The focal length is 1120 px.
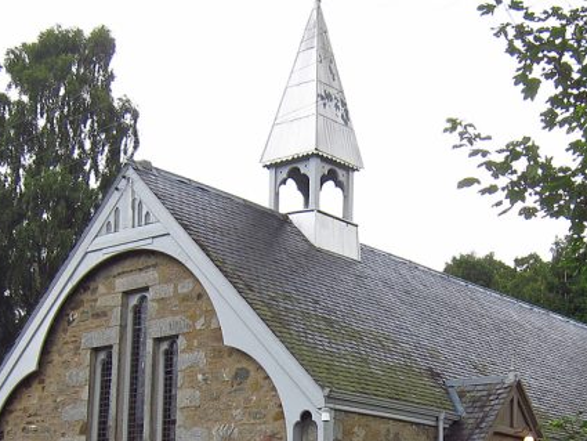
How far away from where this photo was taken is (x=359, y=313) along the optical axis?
2019cm

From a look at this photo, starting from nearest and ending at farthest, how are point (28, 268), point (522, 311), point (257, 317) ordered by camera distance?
point (257, 317) < point (522, 311) < point (28, 268)

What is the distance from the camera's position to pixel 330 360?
1713 cm

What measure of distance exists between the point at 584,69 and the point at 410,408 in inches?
374

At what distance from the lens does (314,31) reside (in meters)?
24.6

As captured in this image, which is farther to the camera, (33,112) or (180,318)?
(33,112)

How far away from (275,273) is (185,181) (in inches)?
106

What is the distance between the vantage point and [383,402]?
55.2 ft

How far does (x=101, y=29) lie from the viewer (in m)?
41.1

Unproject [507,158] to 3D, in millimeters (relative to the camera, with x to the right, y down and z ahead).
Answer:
(1685, -487, 8860)

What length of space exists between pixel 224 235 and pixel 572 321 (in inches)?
574

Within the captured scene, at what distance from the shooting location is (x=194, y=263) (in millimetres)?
18092

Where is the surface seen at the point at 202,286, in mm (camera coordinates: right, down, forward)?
(-1480, 1077, 18134)

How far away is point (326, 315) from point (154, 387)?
3.17 meters

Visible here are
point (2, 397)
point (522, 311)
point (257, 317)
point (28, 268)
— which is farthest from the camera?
point (28, 268)

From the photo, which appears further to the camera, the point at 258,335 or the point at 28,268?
the point at 28,268

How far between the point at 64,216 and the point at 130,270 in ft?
60.2

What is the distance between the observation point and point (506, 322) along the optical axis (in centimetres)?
2616

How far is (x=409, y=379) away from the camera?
1835 centimetres

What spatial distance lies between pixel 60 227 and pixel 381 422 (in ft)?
73.2

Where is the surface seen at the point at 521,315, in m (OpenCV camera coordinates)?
(5.68, 2.38, 27.86)

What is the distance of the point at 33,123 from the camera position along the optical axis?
129 feet
